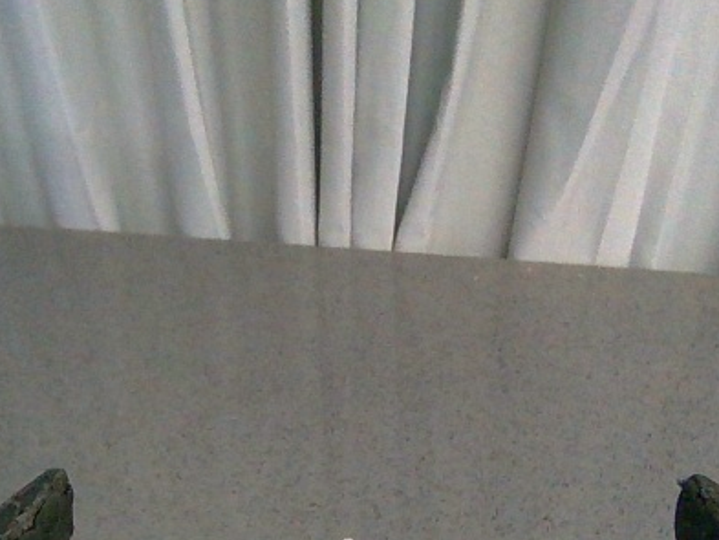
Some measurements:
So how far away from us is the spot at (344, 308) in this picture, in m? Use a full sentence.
In this image, the depth of the spot at (344, 308) is roughly 0.596 m.

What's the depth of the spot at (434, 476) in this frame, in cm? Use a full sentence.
The spot at (434, 476) appears at a camera distance of 42.3 cm.

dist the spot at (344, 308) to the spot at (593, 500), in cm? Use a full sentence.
Going straight from the spot at (344, 308) to the spot at (593, 500) covers 25.6 cm.

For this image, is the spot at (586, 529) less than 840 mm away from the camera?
Yes.

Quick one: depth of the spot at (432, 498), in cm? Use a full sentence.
From the lens, the spot at (432, 498) is about 40.8 cm away.

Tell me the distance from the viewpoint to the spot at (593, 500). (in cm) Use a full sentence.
The spot at (593, 500) lies at roughly 40.8 cm from the camera.

